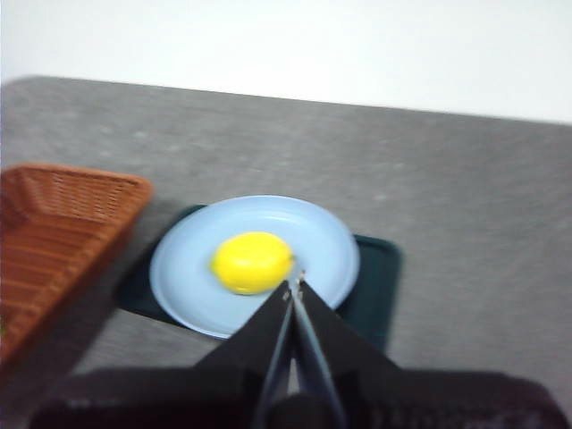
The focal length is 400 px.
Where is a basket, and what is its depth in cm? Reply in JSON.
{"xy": [68, 216], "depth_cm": 48.4}
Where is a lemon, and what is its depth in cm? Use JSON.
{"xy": [253, 261], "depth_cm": 36.0}
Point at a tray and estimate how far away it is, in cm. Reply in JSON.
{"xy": [366, 308], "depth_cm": 38.3}
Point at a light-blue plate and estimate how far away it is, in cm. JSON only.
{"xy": [185, 288], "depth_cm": 39.2}
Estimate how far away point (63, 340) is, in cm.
36.2
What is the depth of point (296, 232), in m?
0.451
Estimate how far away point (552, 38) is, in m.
0.611
